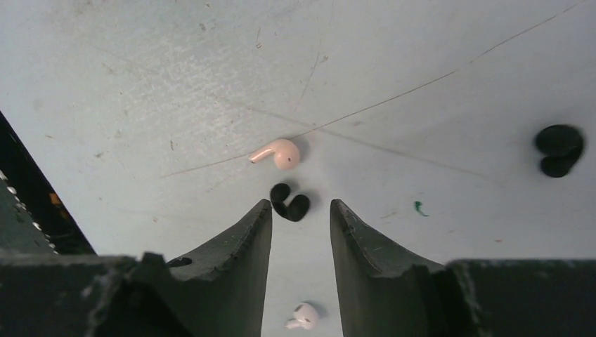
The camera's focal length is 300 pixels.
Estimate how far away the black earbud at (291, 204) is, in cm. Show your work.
Physical size ~ 2.6 cm
Edges: (270, 192), (306, 213)
Size in pixels = sqrt((306 - 270)**2 + (213 - 192)**2) = 42 px
Depth = focal length * physical size / size in pixels = 300 * 2.6 / 42 = 18.6 cm
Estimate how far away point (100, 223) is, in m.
0.232
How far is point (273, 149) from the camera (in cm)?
18.2
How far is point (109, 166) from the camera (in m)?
0.211
